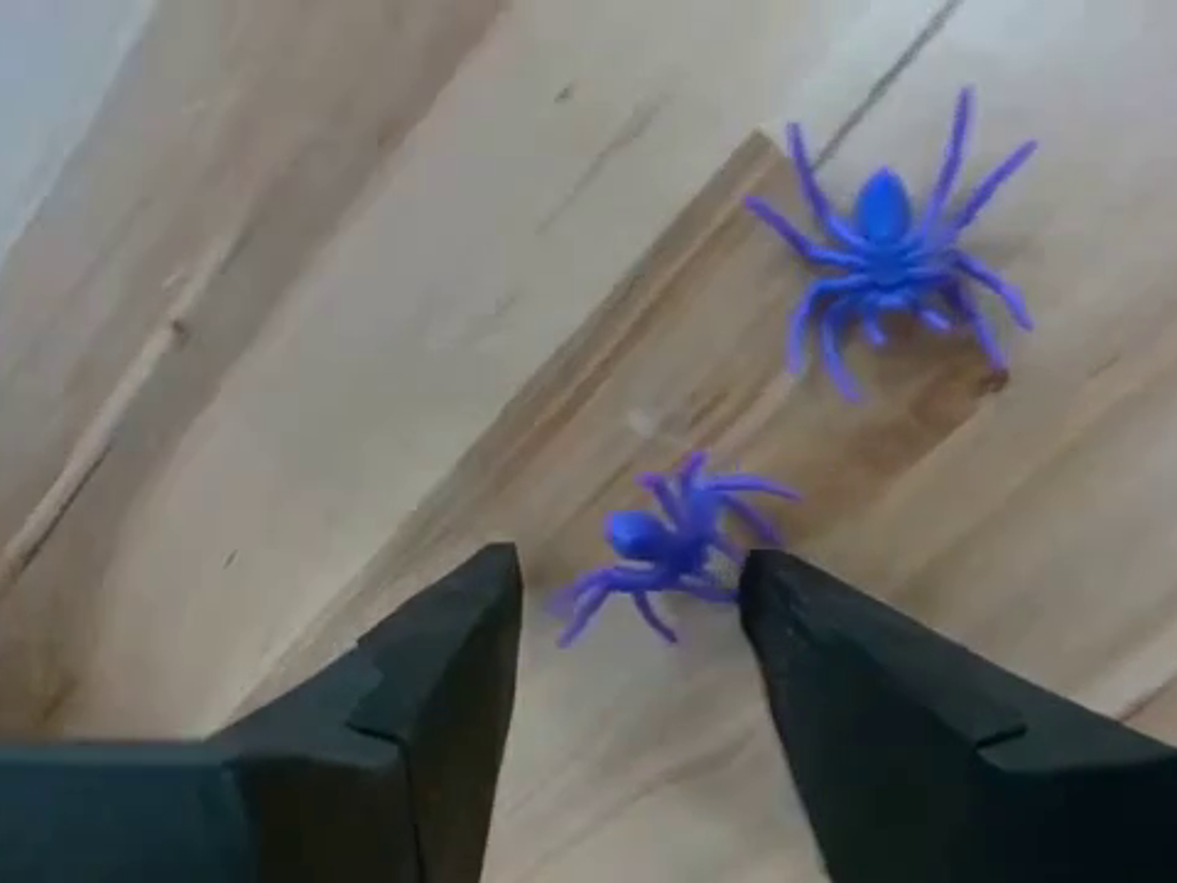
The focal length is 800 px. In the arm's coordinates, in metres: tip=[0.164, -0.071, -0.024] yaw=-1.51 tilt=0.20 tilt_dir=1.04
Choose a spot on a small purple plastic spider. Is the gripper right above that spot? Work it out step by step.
Small purple plastic spider: pixel (660, 540)
Going straight down, the gripper lands at: (652, 587)
Offset right in the image ≈ 0.002 m
Offset up in the image ≈ 0.009 m
Image right, in the arm's axes = (cos(yaw), sin(yaw)) = (cos(-1.51), sin(-1.51)) = (0.061, -0.998)
Image up, in the arm's axes = (-sin(yaw), cos(yaw)) = (0.998, 0.061)
Move = offset right * image right + offset up * image up = 0.002 * (0.061, -0.998) + 0.009 * (0.998, 0.061) = (0.009, -0.001) m
New position = tip + move = (0.164, -0.071) + (0.009, -0.001) = (0.173, -0.072) m
Distance to move = sqrt(0.009^2 + (-0.001)^2) = 0.009 m
Lined up (within 0.02 m)? 0.009 < 0.02, so yes
